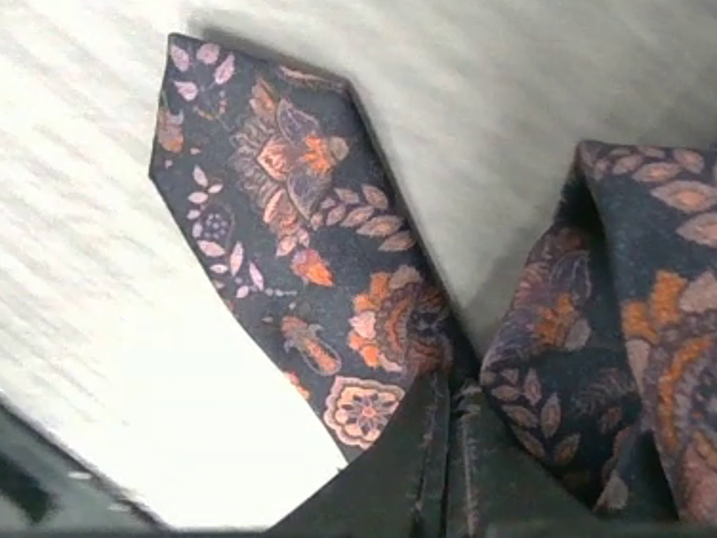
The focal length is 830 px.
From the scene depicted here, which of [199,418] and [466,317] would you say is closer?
[466,317]

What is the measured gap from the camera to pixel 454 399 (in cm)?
13.1

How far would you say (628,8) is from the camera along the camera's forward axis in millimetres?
108

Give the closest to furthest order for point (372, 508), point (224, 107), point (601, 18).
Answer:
point (372, 508) → point (601, 18) → point (224, 107)

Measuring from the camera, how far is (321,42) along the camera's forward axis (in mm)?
126

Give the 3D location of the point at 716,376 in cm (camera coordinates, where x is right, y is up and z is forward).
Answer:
(4.3, -1.3, 9.4)

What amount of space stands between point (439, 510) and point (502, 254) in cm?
5.6

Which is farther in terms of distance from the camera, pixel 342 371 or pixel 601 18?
pixel 342 371

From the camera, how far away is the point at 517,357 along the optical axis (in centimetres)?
12.5

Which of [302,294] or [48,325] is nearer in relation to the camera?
[302,294]

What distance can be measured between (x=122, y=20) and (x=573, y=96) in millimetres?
72

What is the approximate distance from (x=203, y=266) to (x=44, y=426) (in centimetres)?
7.0

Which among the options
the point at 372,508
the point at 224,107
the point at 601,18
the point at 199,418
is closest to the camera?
the point at 372,508

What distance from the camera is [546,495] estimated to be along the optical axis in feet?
0.286

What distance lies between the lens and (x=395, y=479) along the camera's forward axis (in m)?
0.093

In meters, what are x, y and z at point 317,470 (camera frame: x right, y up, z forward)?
(-0.008, -0.041, 0.170)

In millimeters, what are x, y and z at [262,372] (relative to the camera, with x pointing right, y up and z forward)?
(-18, -20, 162)

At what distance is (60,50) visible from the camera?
14.3 cm

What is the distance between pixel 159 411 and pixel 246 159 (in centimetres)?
6.6

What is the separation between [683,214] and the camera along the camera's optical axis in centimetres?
10.2

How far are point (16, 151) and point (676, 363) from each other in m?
0.121

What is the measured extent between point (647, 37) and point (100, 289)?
111 mm

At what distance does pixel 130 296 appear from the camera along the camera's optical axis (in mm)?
165
